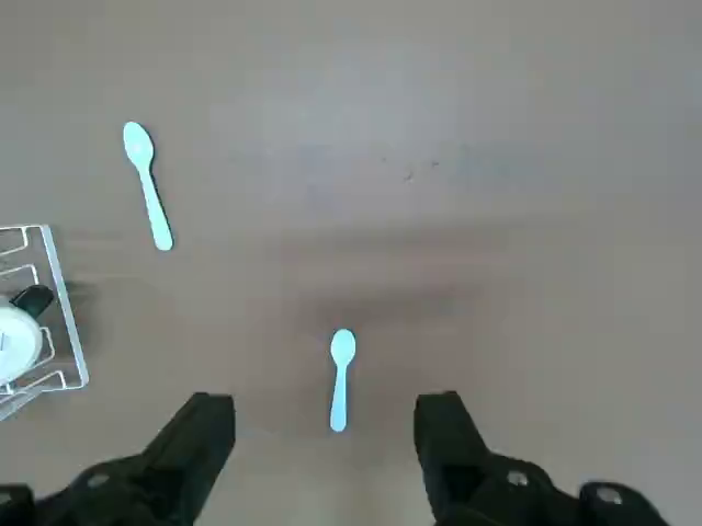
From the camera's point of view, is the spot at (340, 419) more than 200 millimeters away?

yes

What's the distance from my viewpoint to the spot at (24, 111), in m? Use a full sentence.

The depth of the spot at (24, 111) is 0.507 meters.

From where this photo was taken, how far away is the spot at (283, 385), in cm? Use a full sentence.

The estimated depth of the spot at (283, 385) from the camera is 58.4 centimeters.

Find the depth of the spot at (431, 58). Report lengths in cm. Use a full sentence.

Along the camera's viewing axis, the spot at (431, 58) is 49.1 centimeters out.

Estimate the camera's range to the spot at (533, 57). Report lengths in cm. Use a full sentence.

The camera sees the spot at (533, 57) at a depth of 49.0 centimeters.

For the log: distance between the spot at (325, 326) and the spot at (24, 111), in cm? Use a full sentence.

From the spot at (325, 326) to the spot at (24, 111) it is 45.0 centimeters.

